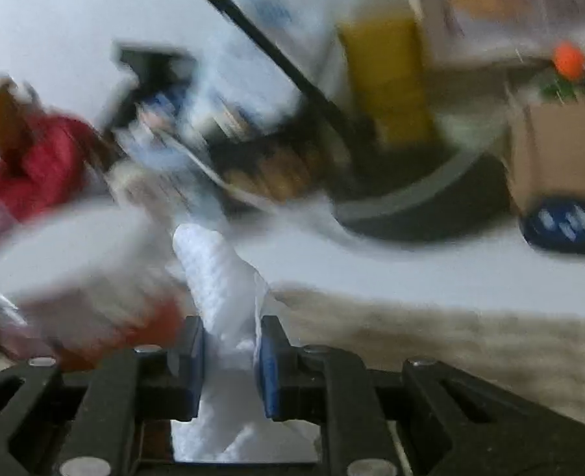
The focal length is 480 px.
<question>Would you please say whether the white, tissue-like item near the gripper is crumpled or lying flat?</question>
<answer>Crumpled</answer>
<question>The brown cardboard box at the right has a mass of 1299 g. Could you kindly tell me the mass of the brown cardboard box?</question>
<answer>1299 g</answer>
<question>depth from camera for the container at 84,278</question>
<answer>6.2 inches.</answer>
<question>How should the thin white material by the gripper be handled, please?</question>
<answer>Grip it gently to avoid tearing</answer>
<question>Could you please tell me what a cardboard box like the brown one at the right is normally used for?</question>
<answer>Storing or packing things</answer>
